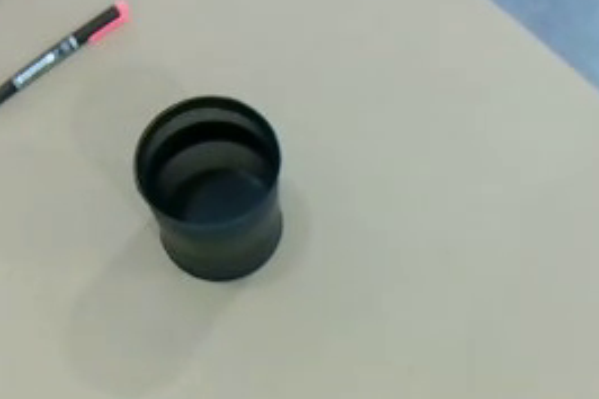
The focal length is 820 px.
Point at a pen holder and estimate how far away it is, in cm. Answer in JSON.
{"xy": [210, 156], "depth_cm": 51.1}
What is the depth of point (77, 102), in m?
0.569
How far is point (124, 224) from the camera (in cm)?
54.0
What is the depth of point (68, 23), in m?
0.590
